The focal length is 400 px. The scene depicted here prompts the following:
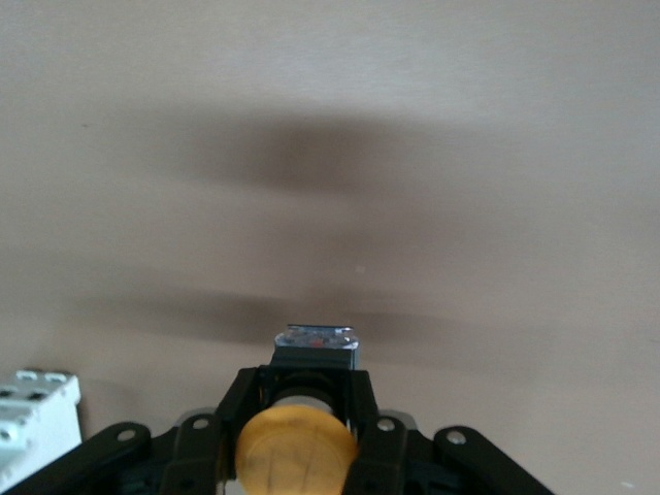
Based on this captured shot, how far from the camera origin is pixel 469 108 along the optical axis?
7.27 inches

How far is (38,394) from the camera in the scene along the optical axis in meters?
0.216

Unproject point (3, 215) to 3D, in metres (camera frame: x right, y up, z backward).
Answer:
(-0.171, 0.018, -0.205)

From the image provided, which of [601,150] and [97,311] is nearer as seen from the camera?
[601,150]

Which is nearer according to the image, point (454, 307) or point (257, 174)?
point (257, 174)

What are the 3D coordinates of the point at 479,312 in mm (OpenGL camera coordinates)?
(80, -35, -217)

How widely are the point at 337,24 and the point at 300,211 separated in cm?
8.7

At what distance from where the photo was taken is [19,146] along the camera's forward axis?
0.194 meters

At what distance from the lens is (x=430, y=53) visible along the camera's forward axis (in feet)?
0.583

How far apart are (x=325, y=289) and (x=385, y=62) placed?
0.377 ft

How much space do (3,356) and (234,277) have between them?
149mm

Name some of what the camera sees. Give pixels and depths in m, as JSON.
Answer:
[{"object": "yellow button", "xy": [297, 449], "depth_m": 0.117}]

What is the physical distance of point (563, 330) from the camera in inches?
8.64

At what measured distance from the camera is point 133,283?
216 mm

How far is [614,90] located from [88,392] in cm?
32.4

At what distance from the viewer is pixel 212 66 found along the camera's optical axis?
0.595ft

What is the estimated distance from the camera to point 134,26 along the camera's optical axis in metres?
0.177

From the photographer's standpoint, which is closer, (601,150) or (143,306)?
(601,150)
